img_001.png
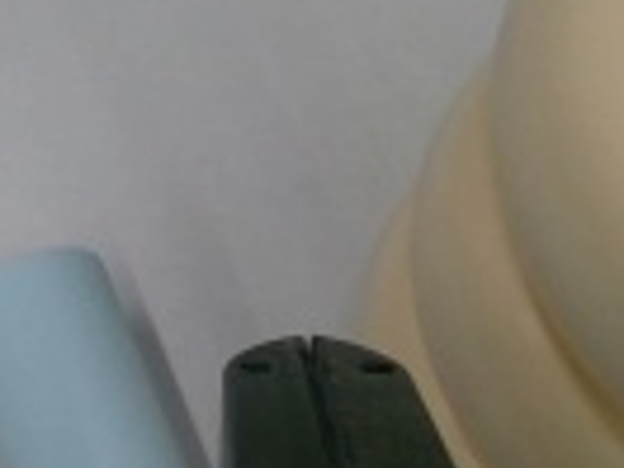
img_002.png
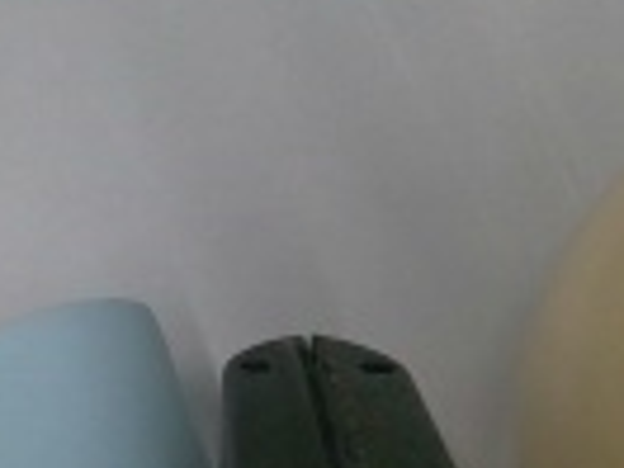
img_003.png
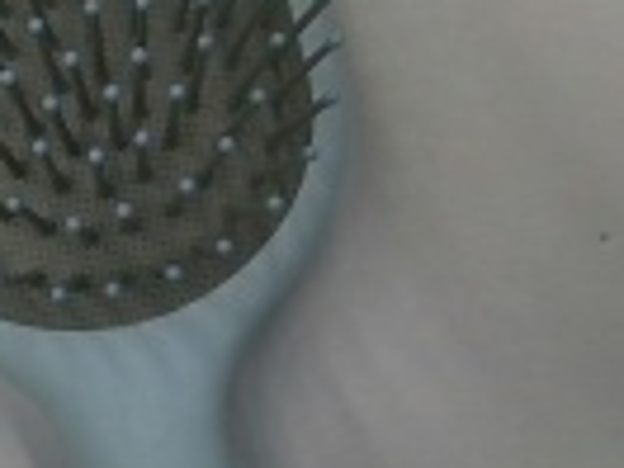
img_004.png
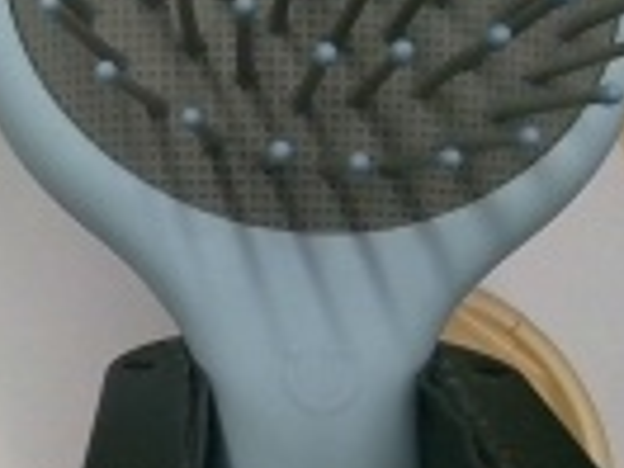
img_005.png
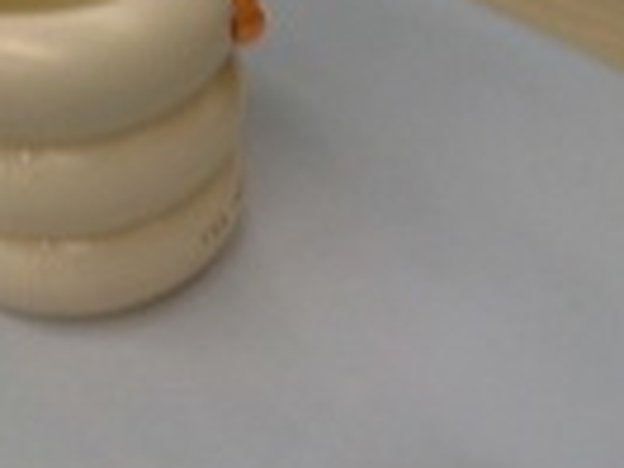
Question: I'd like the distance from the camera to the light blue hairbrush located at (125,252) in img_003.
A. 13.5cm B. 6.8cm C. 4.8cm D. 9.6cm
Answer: A

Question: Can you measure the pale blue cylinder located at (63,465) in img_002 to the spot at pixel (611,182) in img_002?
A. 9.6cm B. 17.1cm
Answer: A

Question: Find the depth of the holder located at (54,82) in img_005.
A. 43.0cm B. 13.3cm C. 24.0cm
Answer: C

